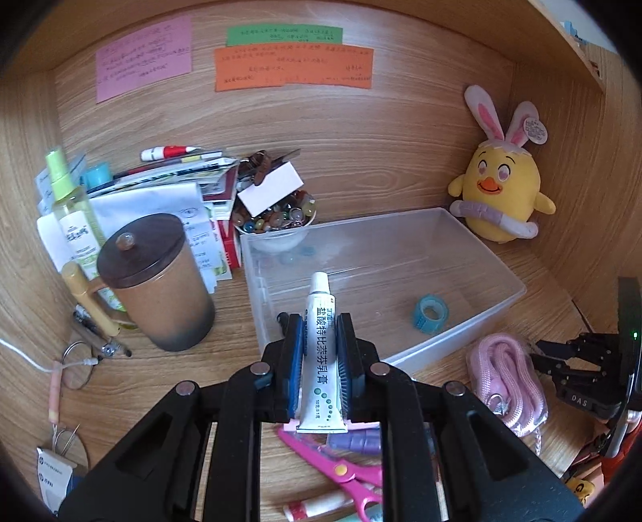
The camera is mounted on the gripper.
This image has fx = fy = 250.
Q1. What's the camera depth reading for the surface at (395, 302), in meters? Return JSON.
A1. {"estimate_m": 0.274}

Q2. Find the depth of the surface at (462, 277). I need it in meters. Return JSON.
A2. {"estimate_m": 0.282}

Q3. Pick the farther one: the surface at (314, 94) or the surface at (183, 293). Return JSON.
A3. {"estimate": "surface at (314, 94)"}

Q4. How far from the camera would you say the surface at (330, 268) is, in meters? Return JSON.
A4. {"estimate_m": 0.304}

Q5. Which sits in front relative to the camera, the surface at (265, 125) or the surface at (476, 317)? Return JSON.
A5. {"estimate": "surface at (476, 317)"}

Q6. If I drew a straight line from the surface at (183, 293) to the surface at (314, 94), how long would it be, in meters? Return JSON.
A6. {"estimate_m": 0.284}

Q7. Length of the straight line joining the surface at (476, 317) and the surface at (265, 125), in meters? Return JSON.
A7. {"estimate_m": 0.321}

